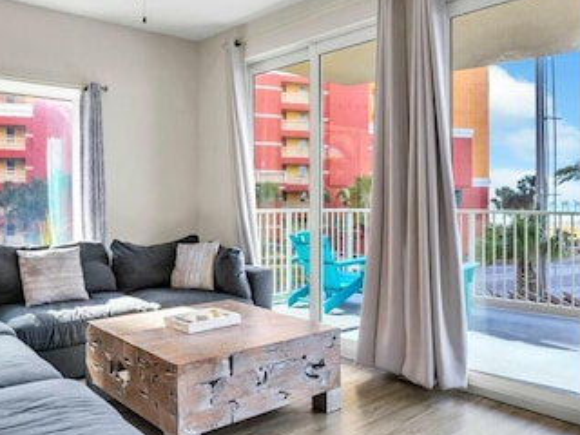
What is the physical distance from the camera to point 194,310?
306cm

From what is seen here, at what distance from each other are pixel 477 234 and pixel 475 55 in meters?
1.11

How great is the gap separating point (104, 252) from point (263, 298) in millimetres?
1301

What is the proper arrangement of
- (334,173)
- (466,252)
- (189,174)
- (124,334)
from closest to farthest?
(124,334)
(466,252)
(334,173)
(189,174)

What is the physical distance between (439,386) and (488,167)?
1359 mm

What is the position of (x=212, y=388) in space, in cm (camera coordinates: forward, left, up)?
(240, 35, -77)

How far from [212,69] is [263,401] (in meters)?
3.35

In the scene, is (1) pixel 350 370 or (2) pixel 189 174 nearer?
(1) pixel 350 370

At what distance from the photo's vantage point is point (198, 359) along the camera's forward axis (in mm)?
2351

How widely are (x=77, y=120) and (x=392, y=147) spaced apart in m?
2.67

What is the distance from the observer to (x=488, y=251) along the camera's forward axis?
133 inches

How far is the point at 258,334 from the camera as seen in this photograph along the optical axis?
2755 millimetres

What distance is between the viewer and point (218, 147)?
4.95 metres

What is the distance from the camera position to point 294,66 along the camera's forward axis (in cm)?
445

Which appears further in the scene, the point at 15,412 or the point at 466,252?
the point at 466,252

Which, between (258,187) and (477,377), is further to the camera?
(258,187)

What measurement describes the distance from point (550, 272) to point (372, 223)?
3.52 ft

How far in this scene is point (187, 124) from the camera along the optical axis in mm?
5074

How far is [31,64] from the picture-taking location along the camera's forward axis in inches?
162

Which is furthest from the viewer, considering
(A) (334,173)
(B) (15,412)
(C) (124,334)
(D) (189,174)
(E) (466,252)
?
(D) (189,174)

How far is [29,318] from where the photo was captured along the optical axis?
320cm

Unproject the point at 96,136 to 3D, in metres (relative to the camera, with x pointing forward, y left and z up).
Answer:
(4.35, 1.59, 0.66)

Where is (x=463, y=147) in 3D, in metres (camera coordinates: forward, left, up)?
(3.36, -1.07, 0.44)
